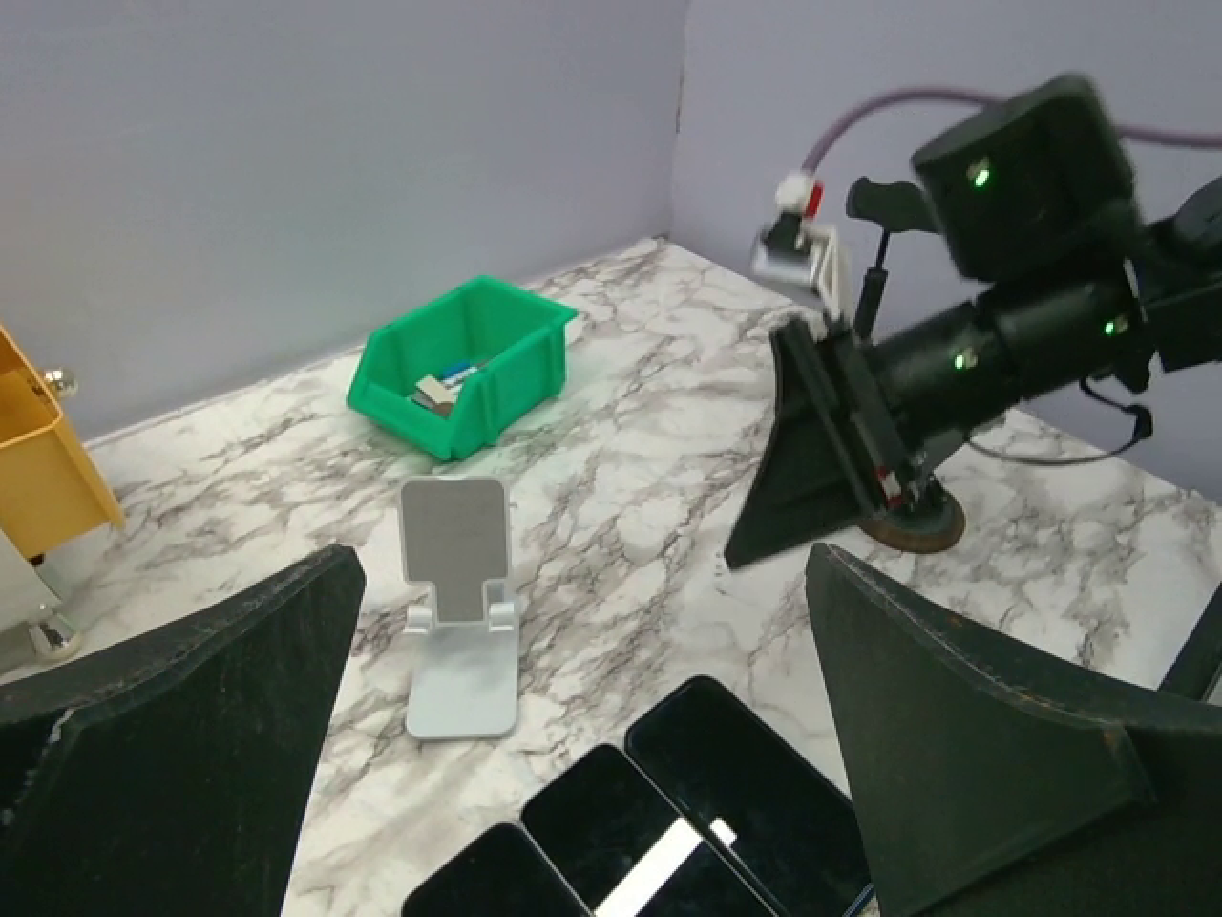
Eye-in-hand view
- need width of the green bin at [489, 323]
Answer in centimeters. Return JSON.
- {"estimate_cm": 15.8}
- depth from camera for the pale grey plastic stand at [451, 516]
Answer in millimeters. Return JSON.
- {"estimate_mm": 443}
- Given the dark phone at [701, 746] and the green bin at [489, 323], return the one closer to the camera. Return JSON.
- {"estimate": "dark phone"}
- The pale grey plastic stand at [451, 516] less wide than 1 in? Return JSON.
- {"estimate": false}
